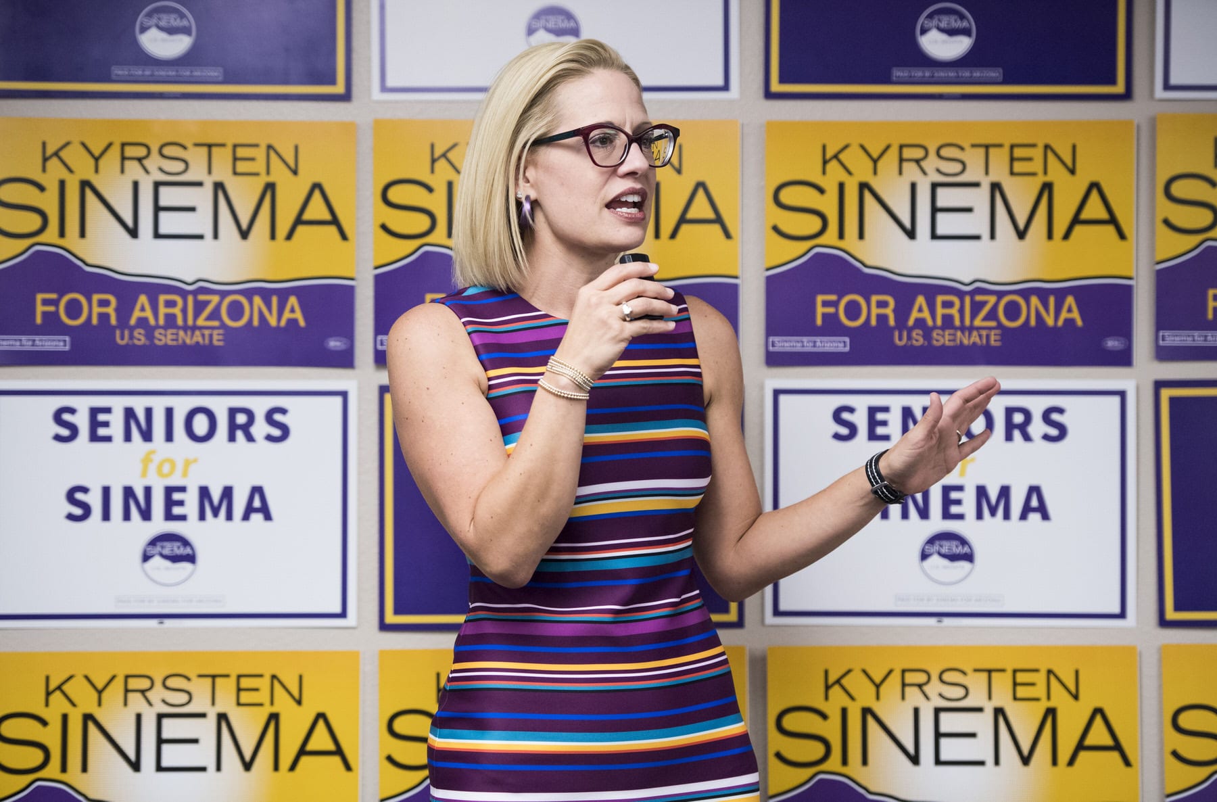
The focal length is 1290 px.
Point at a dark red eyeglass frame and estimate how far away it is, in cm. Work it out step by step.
Pixel: (623, 132)
Edges: (533, 140), (678, 139)
Size in pixels = sqrt((678 - 533)^2 + (140 - 139)^2) = 145 px
Physical size ≈ 15.1 cm
Depth = focal length * physical size / size in pixels = 1290 * 15.1 / 145 = 134.3 cm
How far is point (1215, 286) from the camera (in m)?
1.840
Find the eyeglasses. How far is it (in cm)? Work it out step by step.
Pixel: (620, 143)
Edges: (535, 140), (675, 145)
Size in pixels = sqrt((675 - 535)^2 + (145 - 140)^2) = 140 px
Physical size ≈ 14.7 cm
Depth = focal length * physical size / size in pixels = 1290 * 14.7 / 140 = 135.4 cm
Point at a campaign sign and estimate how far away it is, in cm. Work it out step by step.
Pixel: (948, 241)
Edges: (766, 245), (1131, 241)
Size in pixels = sqrt((1131 - 766)^2 + (245 - 241)^2) = 365 px
Physical size ≈ 51.8 cm
Depth = focal length * physical size / size in pixels = 1290 * 51.8 / 365 = 183.1 cm
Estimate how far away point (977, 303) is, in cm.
183.4
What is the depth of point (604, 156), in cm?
134.3
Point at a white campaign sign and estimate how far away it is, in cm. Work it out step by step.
Pixel: (970, 519)
Edges: (766, 500), (1134, 515)
Size in pixels = sqrt((1134 - 766)^2 + (515 - 500)^2) = 368 px
Physical size ≈ 52.3 cm
Depth = focal length * physical size / size in pixels = 1290 * 52.3 / 368 = 183.3 cm
